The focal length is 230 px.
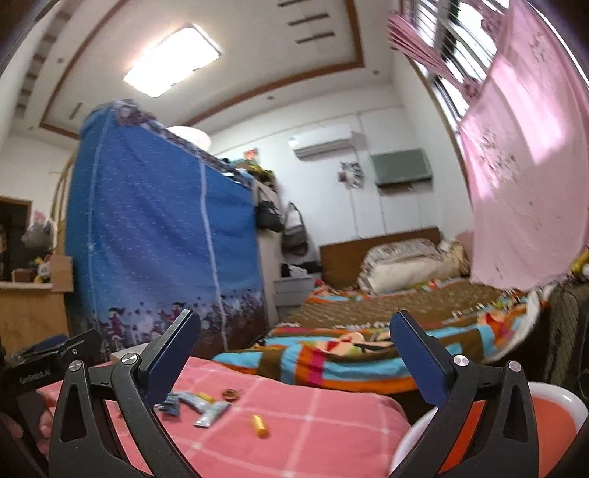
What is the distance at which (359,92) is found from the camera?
257.2 centimetres

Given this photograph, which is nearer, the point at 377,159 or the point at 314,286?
the point at 314,286

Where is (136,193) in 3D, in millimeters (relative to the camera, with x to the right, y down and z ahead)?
(-725, -241, 858)

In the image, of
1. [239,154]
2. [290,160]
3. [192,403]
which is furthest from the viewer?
[239,154]

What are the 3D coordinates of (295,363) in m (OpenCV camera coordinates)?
(0.009, 0.323, 0.562)

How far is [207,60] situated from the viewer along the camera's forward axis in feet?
6.33

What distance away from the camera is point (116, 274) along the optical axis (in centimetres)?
71.1

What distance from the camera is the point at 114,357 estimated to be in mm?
336

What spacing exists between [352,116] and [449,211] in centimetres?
174.0

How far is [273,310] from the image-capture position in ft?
7.02

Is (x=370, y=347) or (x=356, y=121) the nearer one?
(x=370, y=347)

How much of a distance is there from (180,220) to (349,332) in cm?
101.0

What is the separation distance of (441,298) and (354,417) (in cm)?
117.9

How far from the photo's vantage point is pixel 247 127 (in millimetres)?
3121

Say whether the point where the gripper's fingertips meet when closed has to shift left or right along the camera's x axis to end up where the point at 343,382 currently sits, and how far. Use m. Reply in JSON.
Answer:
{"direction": "right", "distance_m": 0.133}

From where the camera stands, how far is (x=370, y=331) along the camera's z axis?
0.82 m

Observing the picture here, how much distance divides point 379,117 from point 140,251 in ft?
9.76

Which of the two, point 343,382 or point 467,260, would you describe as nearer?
point 343,382

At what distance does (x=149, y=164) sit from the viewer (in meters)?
0.94

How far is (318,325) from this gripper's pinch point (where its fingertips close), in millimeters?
1038

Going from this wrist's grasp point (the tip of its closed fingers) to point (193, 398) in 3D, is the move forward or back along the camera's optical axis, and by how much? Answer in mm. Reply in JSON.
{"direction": "forward", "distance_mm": 124}

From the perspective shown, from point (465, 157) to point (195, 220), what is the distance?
6.422 ft

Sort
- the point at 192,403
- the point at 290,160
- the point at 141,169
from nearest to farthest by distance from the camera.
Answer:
the point at 192,403 → the point at 141,169 → the point at 290,160

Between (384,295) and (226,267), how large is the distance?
118.7cm

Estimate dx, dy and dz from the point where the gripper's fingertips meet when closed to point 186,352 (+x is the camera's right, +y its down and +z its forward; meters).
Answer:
(-0.048, 0.012, -0.044)

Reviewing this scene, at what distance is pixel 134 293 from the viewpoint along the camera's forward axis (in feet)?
2.54

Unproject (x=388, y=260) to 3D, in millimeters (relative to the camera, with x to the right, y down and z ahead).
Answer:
(847, 135, 1867)
